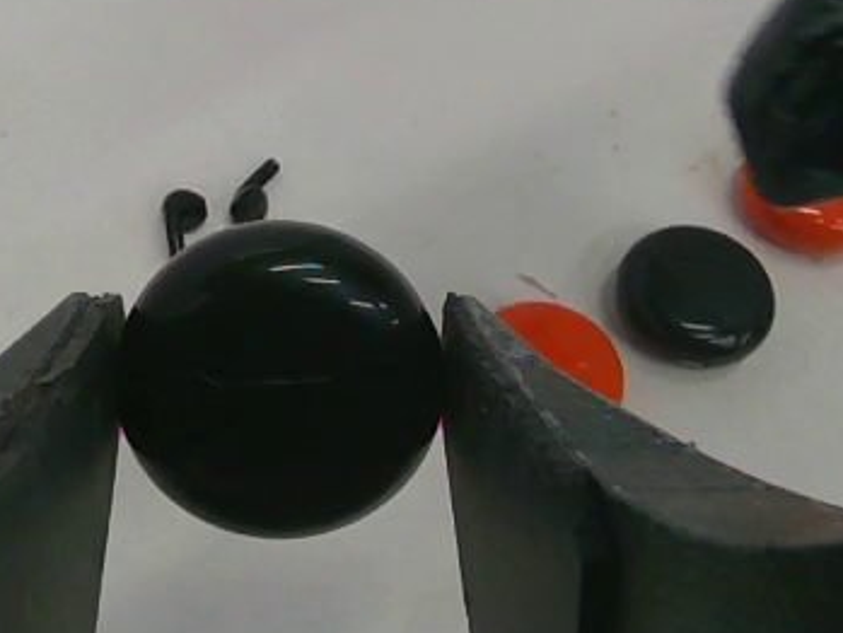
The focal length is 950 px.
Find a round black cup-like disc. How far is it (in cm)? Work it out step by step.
Location: (694, 291)
Edge pixels: (617, 295), (774, 295)
Apparent size = 774 - 617 = 157 px
Real size ≈ 4.8 cm
Depth = focal length × real size / apparent size = 950 × 4.8 / 157 = 29.0 cm
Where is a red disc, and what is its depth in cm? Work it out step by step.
Location: (559, 329)
Edge pixels: (518, 302), (624, 382)
Apparent size = √((624 - 518)² + (382 - 302)²) = 133 px
Real size ≈ 3.9 cm
Depth = focal length × real size / apparent size = 950 × 3.9 / 133 = 27.9 cm
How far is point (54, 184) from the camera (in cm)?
35.7
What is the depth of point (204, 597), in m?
0.27
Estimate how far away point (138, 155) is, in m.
0.36
